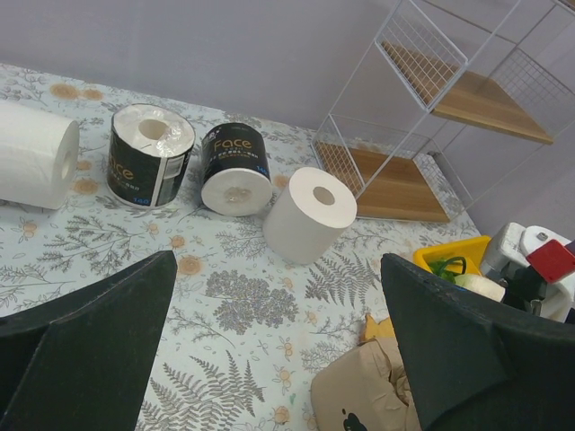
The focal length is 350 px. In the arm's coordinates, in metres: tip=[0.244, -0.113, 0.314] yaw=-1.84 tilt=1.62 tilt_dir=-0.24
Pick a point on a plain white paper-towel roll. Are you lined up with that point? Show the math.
Plain white paper-towel roll: pixel (314, 208)
Going straight down, the gripper lands at: (152, 420)
Offset right in the image ≈ 0.134 m
Offset up in the image ≈ 0.248 m
Image right, in the arm's axes = (cos(yaw), sin(yaw)) = (cos(-1.84), sin(-1.84)) = (-0.266, -0.964)
Image up, in the arm's axes = (-sin(yaw), cos(yaw)) = (0.964, -0.266)
Move = offset right · image right + offset up · image up = 0.134 · (-0.266, -0.964) + 0.248 · (0.964, -0.266) = (0.203, -0.195) m
Goal = tip + move = (0.244, -0.113) + (0.203, -0.195) = (0.447, -0.308) m
Distance to move = √(0.203² + (-0.195)²) = 0.281 m
Lined up (within 0.02 m)? 0.281 ≥ 0.02, so no
